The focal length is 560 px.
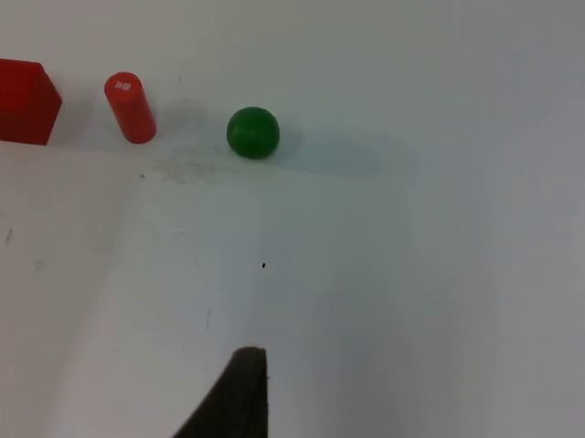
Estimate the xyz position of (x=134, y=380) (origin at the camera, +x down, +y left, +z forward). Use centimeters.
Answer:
(10.4, 11.1, 39.7)

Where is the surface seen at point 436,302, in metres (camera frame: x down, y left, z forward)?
(0.052, -0.111, 0.426)

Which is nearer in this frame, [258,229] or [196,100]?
[258,229]

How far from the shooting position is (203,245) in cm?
44.3

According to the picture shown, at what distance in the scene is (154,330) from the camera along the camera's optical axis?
1.354ft

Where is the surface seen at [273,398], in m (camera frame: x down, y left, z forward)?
(0.116, 0.012, 0.394)

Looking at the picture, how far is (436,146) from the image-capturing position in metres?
0.488

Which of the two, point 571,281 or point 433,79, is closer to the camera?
point 571,281

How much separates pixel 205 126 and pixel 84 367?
223 millimetres

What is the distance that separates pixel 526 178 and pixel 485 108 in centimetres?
7.7

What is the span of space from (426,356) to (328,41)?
310mm

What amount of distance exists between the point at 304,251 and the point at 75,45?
29.9cm

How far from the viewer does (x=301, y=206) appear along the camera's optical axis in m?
0.460

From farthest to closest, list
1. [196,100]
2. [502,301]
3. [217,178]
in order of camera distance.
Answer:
[196,100] → [217,178] → [502,301]

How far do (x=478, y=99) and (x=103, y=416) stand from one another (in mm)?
409

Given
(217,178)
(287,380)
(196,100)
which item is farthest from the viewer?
(196,100)

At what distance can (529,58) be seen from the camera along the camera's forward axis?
0.532m

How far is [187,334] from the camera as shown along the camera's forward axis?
1.351 ft

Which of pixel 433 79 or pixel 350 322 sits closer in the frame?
pixel 350 322

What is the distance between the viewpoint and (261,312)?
42.0cm

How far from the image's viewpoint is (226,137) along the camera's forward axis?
0.487 metres

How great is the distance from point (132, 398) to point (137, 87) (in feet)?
0.764

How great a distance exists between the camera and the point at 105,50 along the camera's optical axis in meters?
0.526
